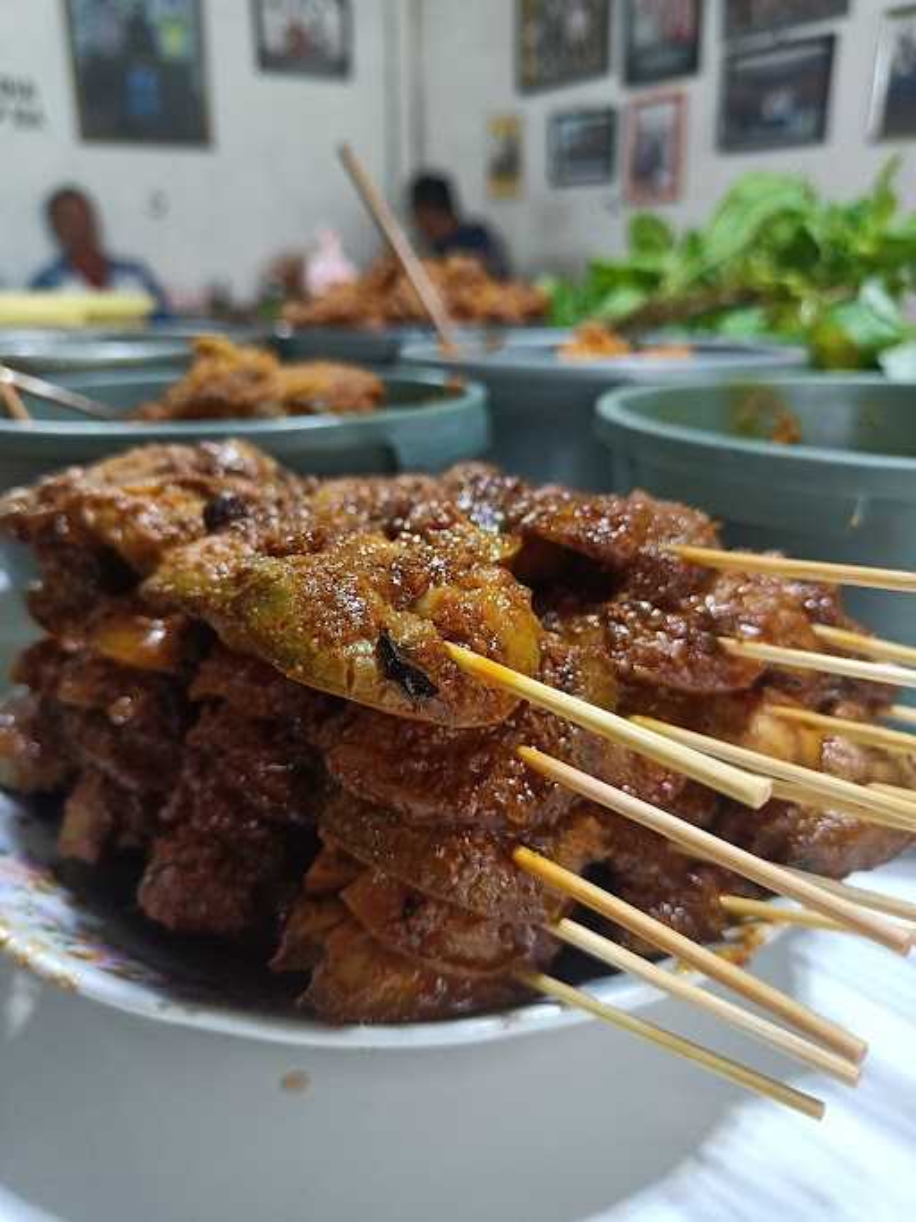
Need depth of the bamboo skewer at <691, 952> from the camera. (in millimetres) approximately 260 mm
